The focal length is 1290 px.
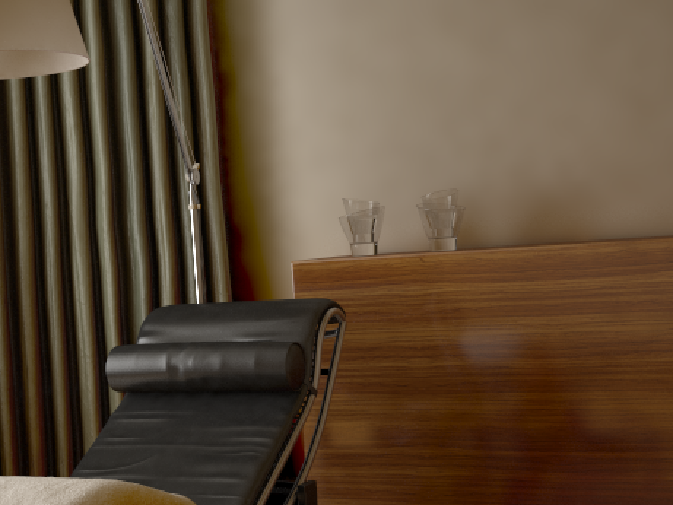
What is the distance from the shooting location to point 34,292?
169 inches

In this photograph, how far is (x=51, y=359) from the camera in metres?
4.35

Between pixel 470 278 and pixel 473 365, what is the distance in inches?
10.4

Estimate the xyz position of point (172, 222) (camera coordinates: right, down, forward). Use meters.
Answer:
(-0.57, -0.10, 4.44)

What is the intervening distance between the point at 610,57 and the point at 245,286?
4.96 ft

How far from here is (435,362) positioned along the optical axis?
398 centimetres

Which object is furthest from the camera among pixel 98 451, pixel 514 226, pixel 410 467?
pixel 514 226

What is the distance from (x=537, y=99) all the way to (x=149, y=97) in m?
1.31

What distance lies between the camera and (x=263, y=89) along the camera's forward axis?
465 cm

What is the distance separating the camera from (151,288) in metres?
4.40

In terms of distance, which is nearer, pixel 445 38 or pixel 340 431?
pixel 340 431

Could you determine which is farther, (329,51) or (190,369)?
(329,51)

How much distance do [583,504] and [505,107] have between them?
132cm

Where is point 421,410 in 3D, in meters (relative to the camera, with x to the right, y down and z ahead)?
(0.26, 0.49, 4.00)

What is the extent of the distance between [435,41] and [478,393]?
123 centimetres

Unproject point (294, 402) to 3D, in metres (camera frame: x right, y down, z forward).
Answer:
(-0.11, 0.39, 3.38)

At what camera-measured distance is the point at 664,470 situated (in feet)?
12.2

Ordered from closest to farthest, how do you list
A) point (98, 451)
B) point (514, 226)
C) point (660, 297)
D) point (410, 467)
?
point (98, 451) → point (660, 297) → point (410, 467) → point (514, 226)

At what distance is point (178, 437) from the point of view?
3.38 metres

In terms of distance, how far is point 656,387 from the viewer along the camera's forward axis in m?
3.73

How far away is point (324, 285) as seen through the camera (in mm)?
4111

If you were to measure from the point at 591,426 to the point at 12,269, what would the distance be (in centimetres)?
196

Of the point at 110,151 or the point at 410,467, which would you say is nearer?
the point at 410,467
